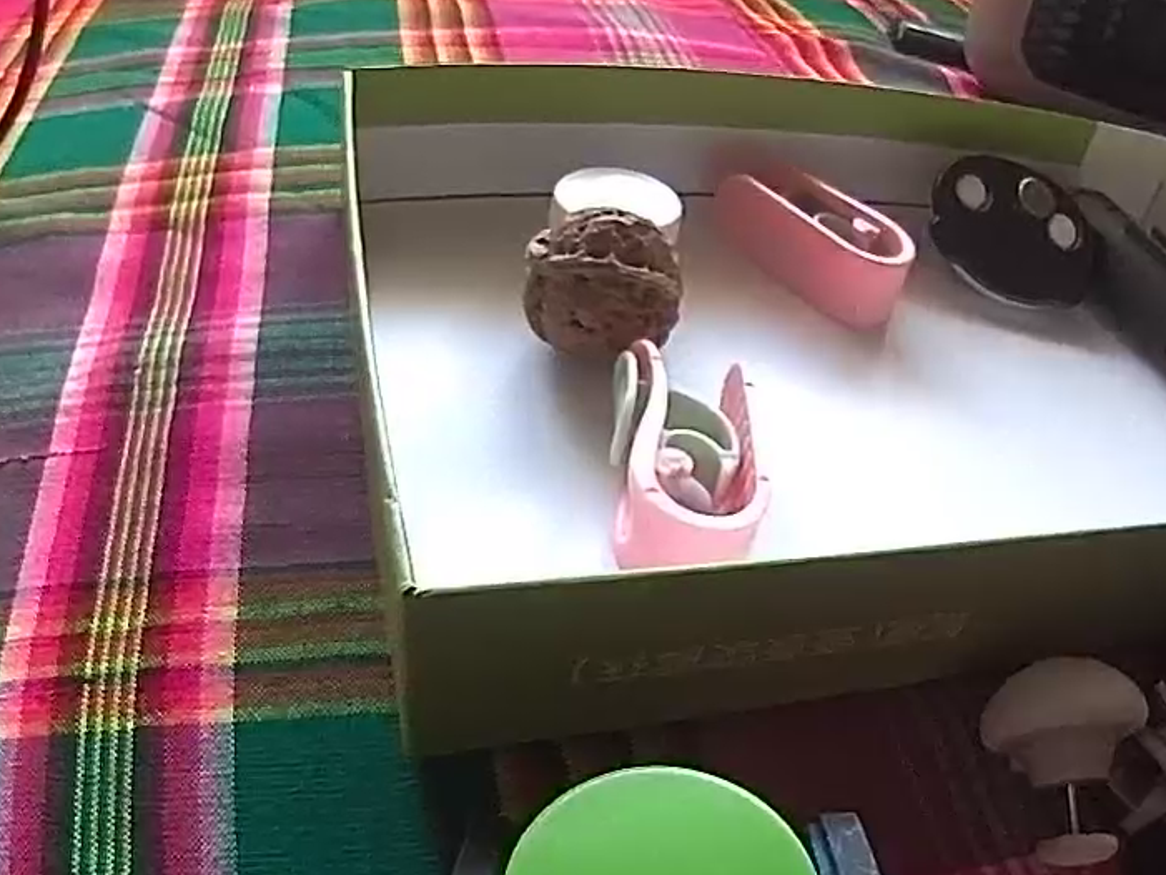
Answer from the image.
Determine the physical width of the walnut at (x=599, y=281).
0.028 m

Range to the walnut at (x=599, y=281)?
0.172 m

